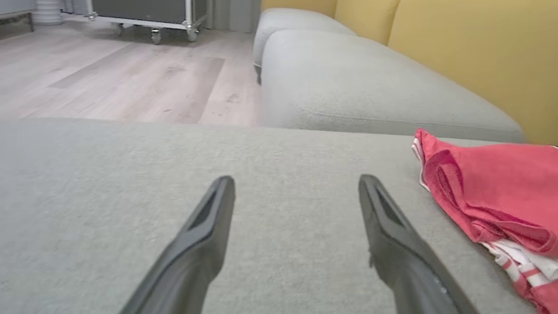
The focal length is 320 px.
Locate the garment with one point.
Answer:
(538, 198)

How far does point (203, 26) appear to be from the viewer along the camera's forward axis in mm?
3344

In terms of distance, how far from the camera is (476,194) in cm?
25.4

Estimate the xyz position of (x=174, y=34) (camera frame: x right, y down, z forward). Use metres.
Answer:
(-0.870, -1.019, 2.687)

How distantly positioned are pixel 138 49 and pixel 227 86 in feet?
3.025

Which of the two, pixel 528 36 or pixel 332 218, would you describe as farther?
pixel 528 36

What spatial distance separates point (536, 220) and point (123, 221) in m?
0.309

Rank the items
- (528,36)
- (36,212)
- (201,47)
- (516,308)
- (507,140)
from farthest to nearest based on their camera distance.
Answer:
1. (201,47)
2. (528,36)
3. (507,140)
4. (36,212)
5. (516,308)

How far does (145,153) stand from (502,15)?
96.6 cm

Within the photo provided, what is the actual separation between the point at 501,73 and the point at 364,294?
0.866 metres

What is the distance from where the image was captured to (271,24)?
1.669 meters

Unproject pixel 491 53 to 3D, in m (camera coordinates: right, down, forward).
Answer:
(0.591, -0.288, 0.847)

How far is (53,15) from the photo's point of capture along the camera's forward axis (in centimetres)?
262.0

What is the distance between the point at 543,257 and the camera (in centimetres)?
20.2

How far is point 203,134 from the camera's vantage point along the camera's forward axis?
38.7 centimetres

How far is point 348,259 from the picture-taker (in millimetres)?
216

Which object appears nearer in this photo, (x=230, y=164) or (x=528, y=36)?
(x=230, y=164)

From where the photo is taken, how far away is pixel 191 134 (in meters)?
0.379
